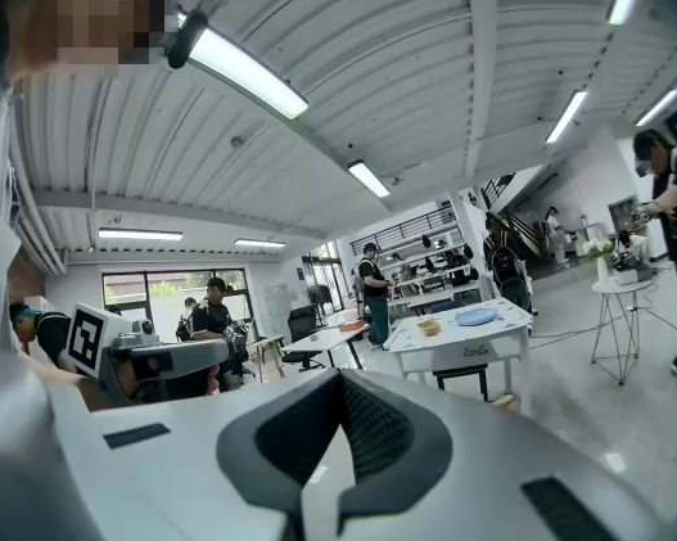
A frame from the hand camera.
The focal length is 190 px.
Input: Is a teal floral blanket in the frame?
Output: no
Input: distance camera the table at (464, 336)
A rough figure will do.
Output: 0.8 m
